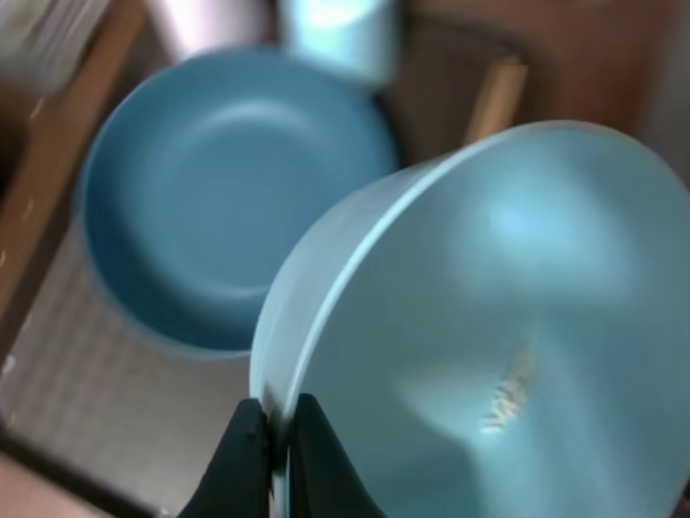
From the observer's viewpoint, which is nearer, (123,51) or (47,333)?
(47,333)

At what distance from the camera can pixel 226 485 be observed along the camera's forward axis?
0.064m

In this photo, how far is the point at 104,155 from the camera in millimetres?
339

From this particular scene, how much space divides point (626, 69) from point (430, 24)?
137 mm

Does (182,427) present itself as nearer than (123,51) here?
Yes

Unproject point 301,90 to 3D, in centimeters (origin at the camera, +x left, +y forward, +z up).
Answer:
(3.1, 35.0, 11.5)

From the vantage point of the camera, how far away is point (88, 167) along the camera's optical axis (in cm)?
33.2

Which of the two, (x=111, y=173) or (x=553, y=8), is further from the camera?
(x=553, y=8)

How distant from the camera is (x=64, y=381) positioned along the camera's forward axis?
1.131ft

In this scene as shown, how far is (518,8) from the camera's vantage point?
0.392 meters

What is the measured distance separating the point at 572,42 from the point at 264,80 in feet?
0.723

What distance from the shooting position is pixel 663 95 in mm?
372

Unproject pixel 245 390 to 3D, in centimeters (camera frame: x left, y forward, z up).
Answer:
(6.6, 33.8, -8.7)

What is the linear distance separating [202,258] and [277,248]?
54 mm

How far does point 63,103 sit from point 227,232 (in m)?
0.180

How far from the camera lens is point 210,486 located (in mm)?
64

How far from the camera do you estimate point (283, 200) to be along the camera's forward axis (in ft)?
1.190
